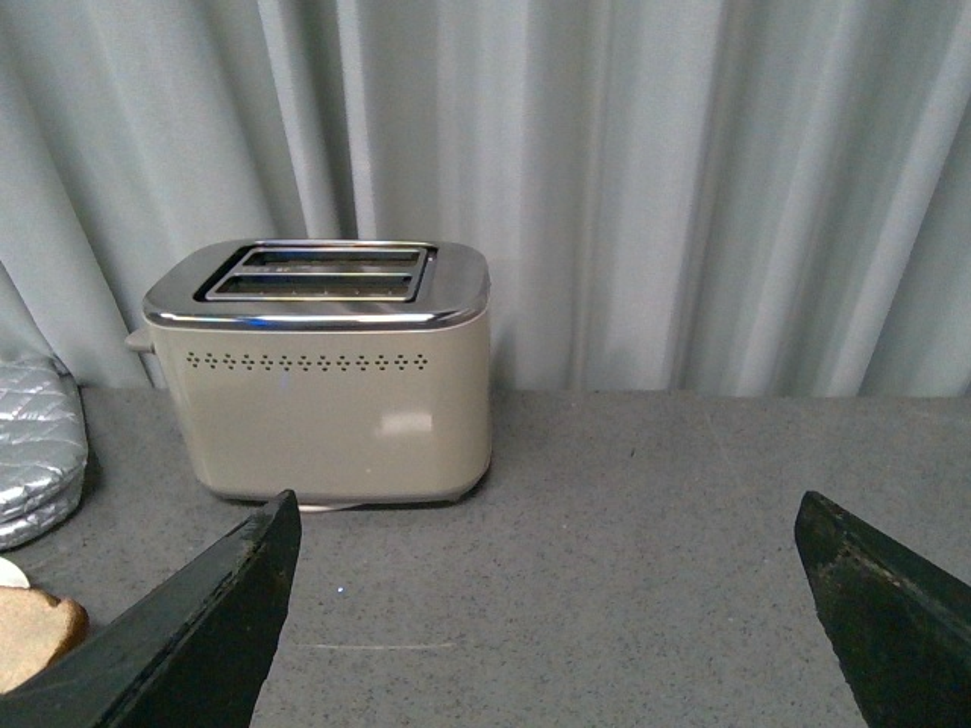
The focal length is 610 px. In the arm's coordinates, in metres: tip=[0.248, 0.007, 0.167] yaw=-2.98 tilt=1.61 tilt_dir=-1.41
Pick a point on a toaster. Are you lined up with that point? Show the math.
Toaster: pixel (326, 372)
Spot straight below the gripper: below the image
Offset right in the image ≈ -0.124 m
Offset up in the image ≈ 0.296 m
Image right, in the arm's axes = (cos(yaw), sin(yaw)) = (cos(-2.98), sin(-2.98)) = (-0.987, -0.161)
Image up, in the arm's axes = (-sin(yaw), cos(yaw)) = (0.161, -0.987)
Move = offset right * image right + offset up * image up = -0.124 * (-0.987, -0.161) + 0.296 * (0.161, -0.987) = (0.170, -0.272) m
Goal = tip + move = (0.248, 0.007) + (0.170, -0.272) = (0.418, -0.265) m
Distance to move = sqrt(0.170^2 + (-0.272)^2) = 0.321 m
Lined up (within 0.02 m)? 0.321 >= 0.02, so no
